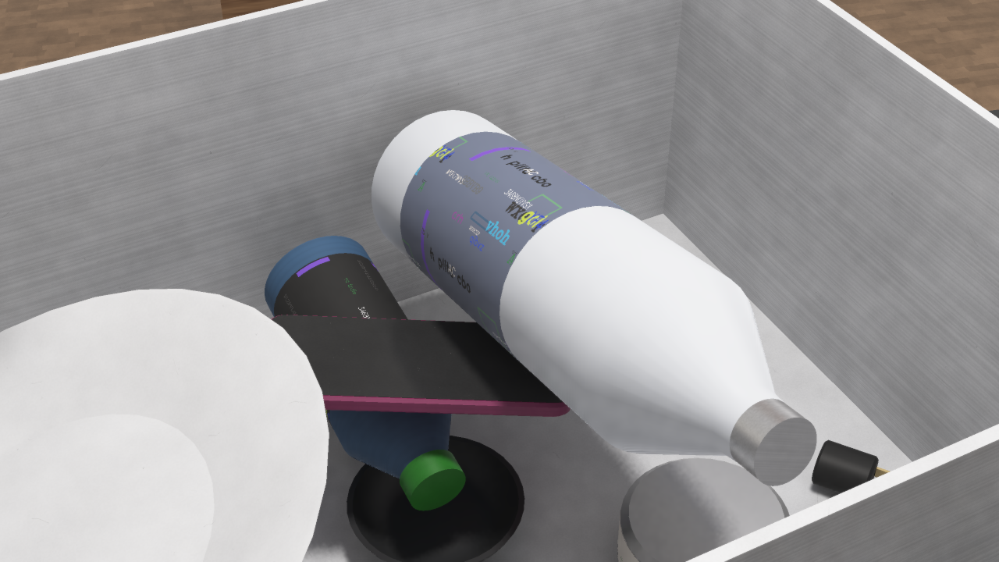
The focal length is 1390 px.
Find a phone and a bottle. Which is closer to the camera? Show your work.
Phone: pixel (417, 368), depth: about 68.0 cm
Bottle: pixel (588, 297), depth: about 58.8 cm
Depths: 58.8 < 68.0
Answer: bottle
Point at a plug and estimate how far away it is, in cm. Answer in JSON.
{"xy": [844, 467], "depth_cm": 73.2}
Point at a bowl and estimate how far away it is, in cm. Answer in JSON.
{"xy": [445, 526], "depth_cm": 72.3}
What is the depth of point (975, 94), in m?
2.603
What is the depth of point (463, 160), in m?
0.709
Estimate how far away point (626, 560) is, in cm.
68.7
